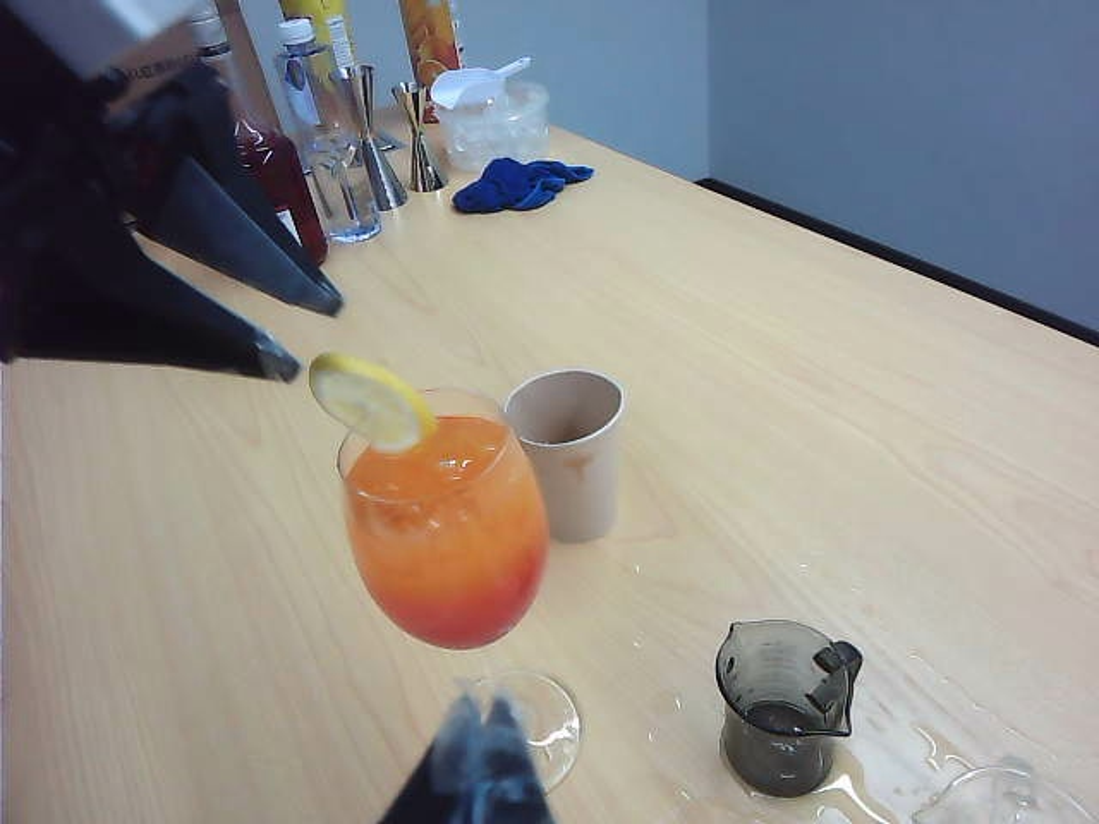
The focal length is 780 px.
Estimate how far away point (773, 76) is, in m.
2.158
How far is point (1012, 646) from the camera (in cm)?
41.3
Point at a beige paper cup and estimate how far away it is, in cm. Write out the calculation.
Pixel: (562, 412)
Edge pixels: (564, 369), (564, 541)
Span in the image = 541 - 369 = 172 px
True span ≈ 11.1 cm
Depth = focal length * true span / span in the image = 780 * 11.1 / 172 = 50.3 cm
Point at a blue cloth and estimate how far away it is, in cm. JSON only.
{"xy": [509, 184], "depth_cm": 96.2}
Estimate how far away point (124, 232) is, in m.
0.233
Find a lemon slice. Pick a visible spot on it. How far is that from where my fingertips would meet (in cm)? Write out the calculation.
Where the fingertips would meet: at (486, 713), depth ≈ 9.6 cm
Lemon slice: at (356, 390), depth ≈ 29.1 cm
Forward = object depth - fingertip depth = 29.1 - 9.6 = 19.5 cm
Right of the fingertips ≈ -6.7 cm
Down from the fingertips ≈ -4.4 cm
Distance = sqrt(forward^2 + right^2 + down^2) = sqrt(19.5^2 + (-6.7)^2 + (-4.4)^2) = 21.1 cm
